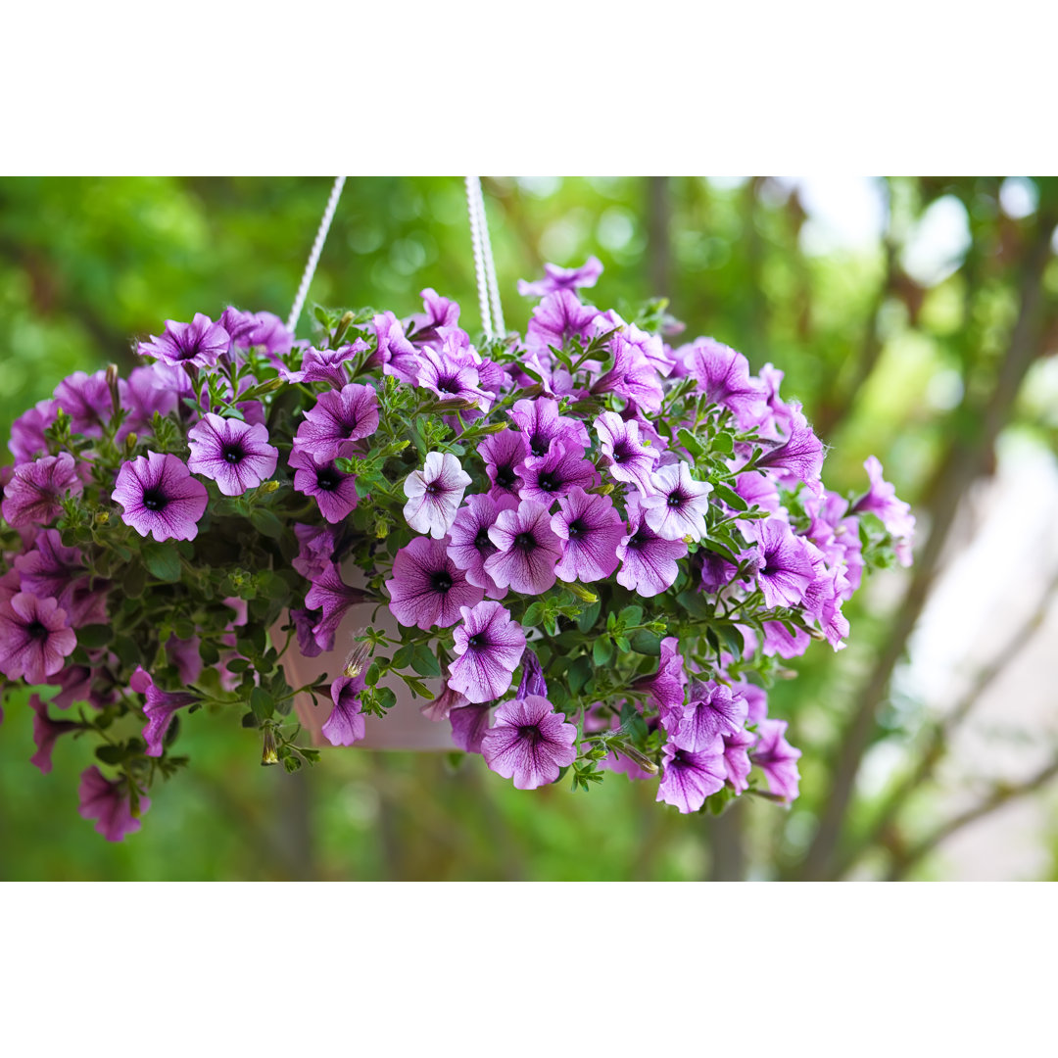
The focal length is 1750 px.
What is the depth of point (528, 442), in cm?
88.9
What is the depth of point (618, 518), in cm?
87.1
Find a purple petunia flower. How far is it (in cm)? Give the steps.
Pixel: (888, 510)
Edges: (864, 462), (910, 564)
Size in the image = sqrt((910 - 864)^2 + (564 - 462)^2) = 112 px
True size: about 6.5 cm
Distance = focal length * true size / size in the image = 1750 * 6.5 / 112 = 101.6 cm
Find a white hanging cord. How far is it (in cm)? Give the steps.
Pixel: (479, 253)
Edges: (471, 176), (488, 340)
Size in the image = sqrt((488 - 471)^2 + (340 - 176)^2) = 165 px
True size: about 10.0 cm
Distance = focal length * true size / size in the image = 1750 * 10.0 / 165 = 106.1 cm
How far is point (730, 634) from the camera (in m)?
0.951
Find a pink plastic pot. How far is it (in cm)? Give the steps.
Pixel: (332, 664)
Edges: (296, 642), (425, 749)
Size in the image = sqrt((425 - 296)^2 + (749 - 642)^2) = 168 px
True size: about 9.4 cm
Distance = focal length * true size / size in the image = 1750 * 9.4 / 168 = 97.9 cm
